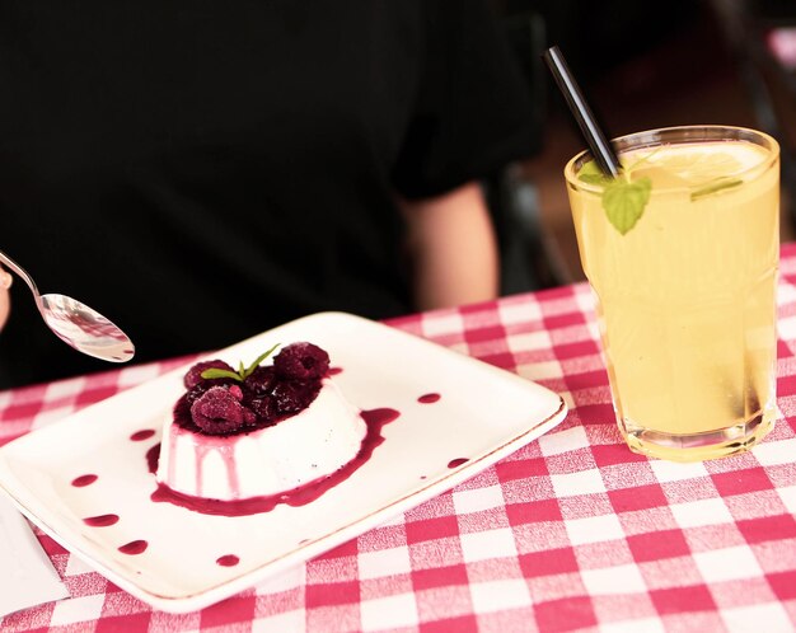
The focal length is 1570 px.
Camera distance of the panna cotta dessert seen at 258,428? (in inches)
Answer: I'd estimate 25.5 in.
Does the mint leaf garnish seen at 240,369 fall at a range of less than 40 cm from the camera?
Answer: no
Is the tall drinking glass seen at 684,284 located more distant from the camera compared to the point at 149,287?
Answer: no
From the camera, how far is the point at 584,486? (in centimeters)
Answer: About 61.0 cm.
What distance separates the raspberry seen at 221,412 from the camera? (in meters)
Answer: I'd estimate 0.642 m.
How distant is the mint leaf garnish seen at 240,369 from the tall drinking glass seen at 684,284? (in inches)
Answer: I get 7.5 in.
